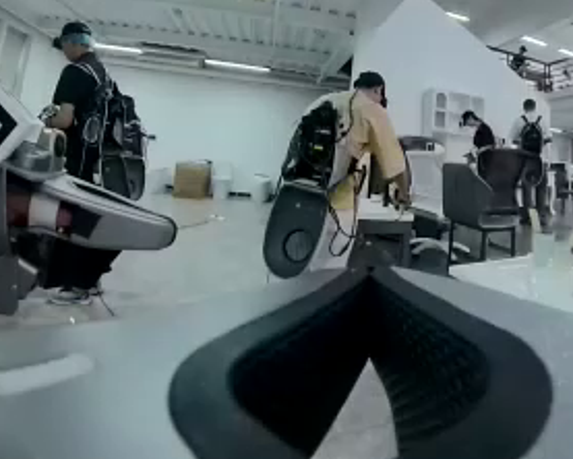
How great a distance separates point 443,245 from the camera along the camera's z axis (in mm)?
2359

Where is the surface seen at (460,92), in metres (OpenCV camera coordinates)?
(2.359, -1.798, 3.548)

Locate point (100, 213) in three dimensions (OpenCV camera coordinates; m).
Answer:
(-0.136, -0.004, 0.231)

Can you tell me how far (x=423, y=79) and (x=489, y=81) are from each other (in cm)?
127.0

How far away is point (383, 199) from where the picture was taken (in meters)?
2.13

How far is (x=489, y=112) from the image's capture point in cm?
369.7

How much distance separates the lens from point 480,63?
11.555ft

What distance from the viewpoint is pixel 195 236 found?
3840 millimetres

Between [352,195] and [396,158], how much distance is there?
0.29m

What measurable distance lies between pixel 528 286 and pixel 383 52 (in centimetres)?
339.0

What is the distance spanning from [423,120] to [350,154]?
275.3 cm

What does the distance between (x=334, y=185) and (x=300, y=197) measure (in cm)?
16.9

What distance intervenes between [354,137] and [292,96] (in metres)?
4.72

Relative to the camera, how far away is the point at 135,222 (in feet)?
0.81

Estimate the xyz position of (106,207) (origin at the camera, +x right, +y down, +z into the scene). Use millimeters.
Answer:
(-133, -9, 234)

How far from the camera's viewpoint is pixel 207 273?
285.2 centimetres

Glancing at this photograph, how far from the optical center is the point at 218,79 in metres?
5.47

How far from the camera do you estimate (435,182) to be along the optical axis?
2.12 metres
